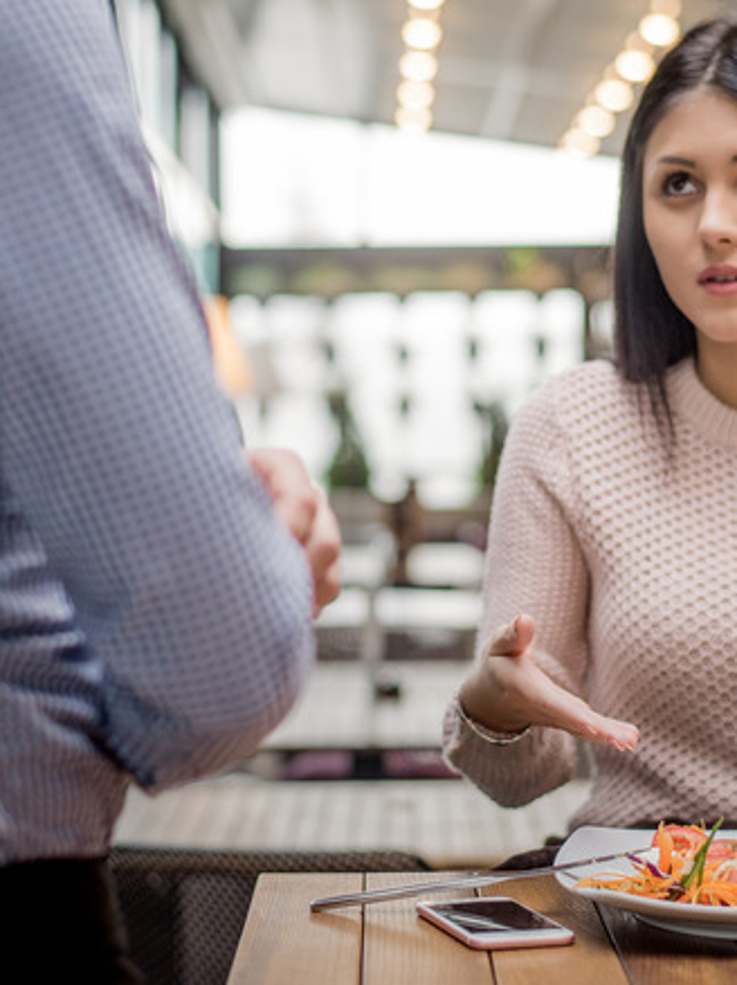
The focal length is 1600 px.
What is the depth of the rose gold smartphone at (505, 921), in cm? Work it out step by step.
Edges: (416, 906), (575, 937)
Actual size across the line of sight ≈ 11.3 cm
Apparent size = sqrt((575 - 416)^2 + (937 - 906)^2) = 162 px
Depth = focal length * actual size / apparent size = 1600 * 11.3 / 162 = 111.6 cm
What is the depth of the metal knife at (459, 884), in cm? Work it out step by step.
Edges: (309, 905), (638, 856)
Actual size across the line of sight ≈ 24.6 cm
Apparent size = sqrt((638 - 309)^2 + (905 - 856)^2) = 333 px
Depth = focal length * actual size / apparent size = 1600 * 24.6 / 333 = 118.2 cm
